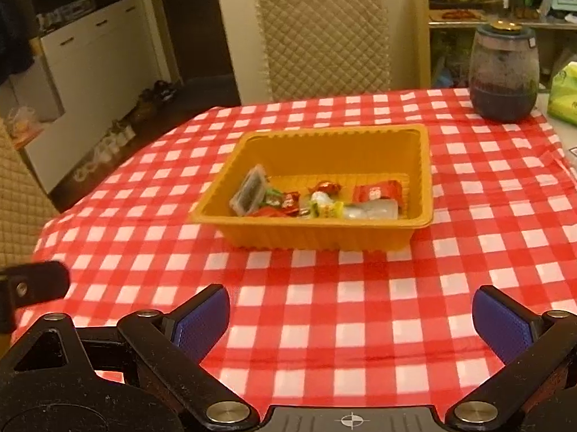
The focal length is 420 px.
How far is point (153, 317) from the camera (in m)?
0.088
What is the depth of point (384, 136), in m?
0.590
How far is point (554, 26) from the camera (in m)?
1.116
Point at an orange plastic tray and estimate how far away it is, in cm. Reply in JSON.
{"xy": [351, 156], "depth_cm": 61.0}
